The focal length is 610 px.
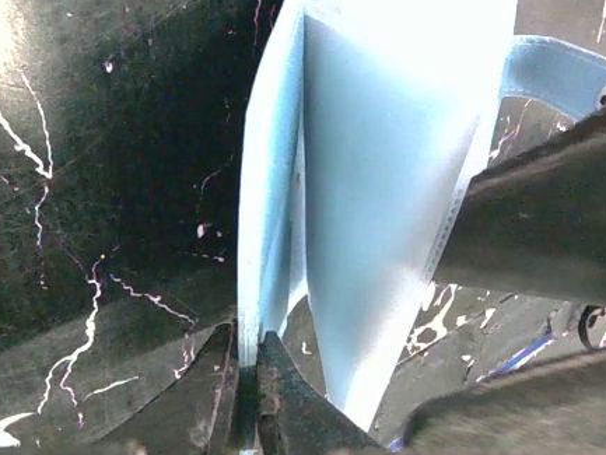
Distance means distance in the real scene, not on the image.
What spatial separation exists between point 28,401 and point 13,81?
0.276 feet

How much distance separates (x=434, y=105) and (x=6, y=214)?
0.090 m

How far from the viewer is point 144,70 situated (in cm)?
13.2

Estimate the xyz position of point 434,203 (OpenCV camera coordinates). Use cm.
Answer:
(2.6, -0.5, 12.3)

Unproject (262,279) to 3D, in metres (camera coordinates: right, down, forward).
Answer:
(-0.008, 0.010, 0.121)

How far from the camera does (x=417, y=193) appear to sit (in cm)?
12.2

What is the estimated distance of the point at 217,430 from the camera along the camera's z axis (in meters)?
0.083

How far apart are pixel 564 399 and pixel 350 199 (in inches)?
2.39

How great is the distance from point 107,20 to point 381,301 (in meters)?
0.082

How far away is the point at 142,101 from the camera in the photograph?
0.442 ft

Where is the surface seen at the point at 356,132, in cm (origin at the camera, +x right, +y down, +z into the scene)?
(1.0, -1.9, 12.3)

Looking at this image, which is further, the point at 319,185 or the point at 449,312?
the point at 449,312

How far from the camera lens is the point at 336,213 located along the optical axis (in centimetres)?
13.4

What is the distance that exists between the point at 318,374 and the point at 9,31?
170 millimetres

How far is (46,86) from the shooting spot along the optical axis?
0.119 m

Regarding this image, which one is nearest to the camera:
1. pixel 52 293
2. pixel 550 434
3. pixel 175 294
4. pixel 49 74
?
pixel 550 434

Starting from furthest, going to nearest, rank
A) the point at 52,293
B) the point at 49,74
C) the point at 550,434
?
the point at 52,293 → the point at 49,74 → the point at 550,434

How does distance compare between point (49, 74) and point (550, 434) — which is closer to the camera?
point (550, 434)

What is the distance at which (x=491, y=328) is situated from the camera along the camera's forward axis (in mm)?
331

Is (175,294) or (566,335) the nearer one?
(175,294)

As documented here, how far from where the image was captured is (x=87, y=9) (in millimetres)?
118

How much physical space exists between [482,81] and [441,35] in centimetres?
6.2

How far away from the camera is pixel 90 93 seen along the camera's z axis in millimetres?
126
